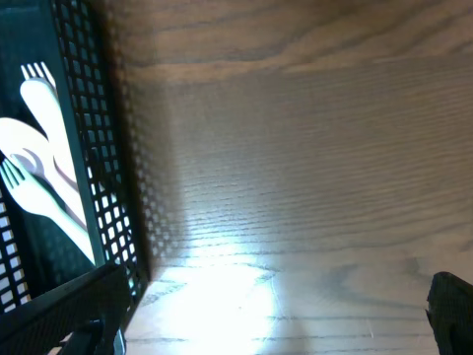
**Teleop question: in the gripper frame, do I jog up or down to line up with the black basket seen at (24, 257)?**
down

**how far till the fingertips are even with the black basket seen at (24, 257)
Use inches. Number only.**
6.0

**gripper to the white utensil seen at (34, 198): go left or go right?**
left

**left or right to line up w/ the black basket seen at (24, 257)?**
left

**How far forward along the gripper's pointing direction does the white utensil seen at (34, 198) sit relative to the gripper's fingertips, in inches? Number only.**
6.2

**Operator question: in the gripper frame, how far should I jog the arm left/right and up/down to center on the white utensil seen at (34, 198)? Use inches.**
left by 7.9; down by 2.1

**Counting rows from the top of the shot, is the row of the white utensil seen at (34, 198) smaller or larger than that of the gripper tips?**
smaller

